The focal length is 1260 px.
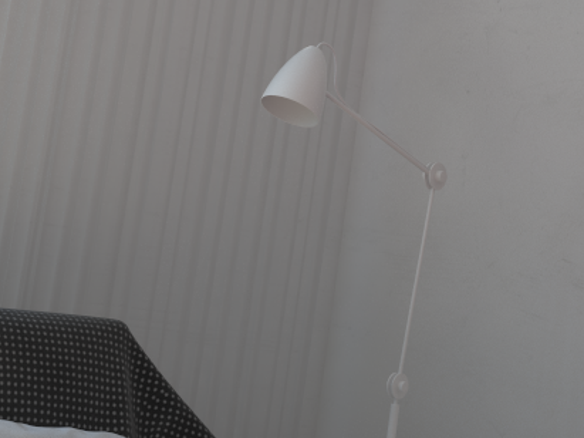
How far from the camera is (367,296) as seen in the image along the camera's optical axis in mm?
2900

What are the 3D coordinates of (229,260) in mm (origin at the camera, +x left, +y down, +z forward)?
(129, 85, 2597)

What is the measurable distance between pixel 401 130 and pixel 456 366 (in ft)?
1.83

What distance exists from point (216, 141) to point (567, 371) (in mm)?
840

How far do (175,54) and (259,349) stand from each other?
2.15 ft

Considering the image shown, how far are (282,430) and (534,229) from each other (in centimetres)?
70

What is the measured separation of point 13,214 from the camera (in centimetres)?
220

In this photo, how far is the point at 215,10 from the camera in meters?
2.54

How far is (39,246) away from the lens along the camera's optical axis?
2.26 m

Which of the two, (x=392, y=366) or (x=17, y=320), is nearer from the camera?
(x=17, y=320)

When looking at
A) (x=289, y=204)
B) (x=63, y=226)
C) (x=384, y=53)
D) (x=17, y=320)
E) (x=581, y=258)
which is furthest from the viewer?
(x=384, y=53)

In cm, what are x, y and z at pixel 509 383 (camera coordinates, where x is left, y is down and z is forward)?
(-45, 34, 262)

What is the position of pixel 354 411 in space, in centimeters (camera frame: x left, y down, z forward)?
(-14, 43, 288)

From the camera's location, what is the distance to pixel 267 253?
2.68 m

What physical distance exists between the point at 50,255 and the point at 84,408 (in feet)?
1.35

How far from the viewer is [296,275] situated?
108 inches

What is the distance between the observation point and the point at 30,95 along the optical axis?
7.25 feet

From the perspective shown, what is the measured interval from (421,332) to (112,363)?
928 mm

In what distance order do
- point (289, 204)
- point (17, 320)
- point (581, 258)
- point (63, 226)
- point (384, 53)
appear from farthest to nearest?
point (384, 53) > point (289, 204) > point (581, 258) > point (63, 226) > point (17, 320)

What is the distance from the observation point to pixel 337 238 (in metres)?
2.96

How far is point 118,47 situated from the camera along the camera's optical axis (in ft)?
7.69

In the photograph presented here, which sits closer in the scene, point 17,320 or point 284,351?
point 17,320

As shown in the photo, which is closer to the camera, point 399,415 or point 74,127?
point 74,127
